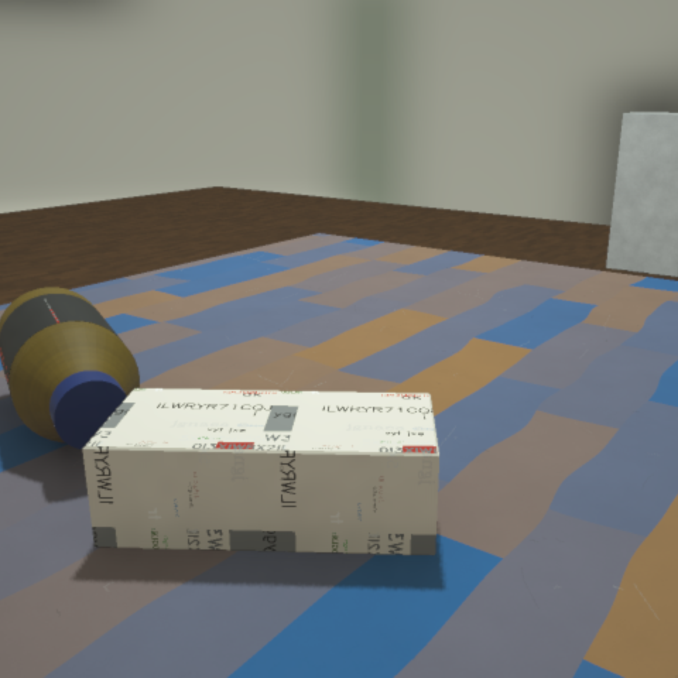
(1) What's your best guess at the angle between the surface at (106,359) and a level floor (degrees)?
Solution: 46
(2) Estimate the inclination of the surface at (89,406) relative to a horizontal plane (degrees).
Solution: 90
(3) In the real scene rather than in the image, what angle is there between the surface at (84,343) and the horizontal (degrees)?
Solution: 32
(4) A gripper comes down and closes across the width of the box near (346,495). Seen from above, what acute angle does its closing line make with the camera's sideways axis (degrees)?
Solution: 87
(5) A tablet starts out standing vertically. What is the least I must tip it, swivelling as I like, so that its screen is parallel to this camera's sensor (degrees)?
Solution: 18
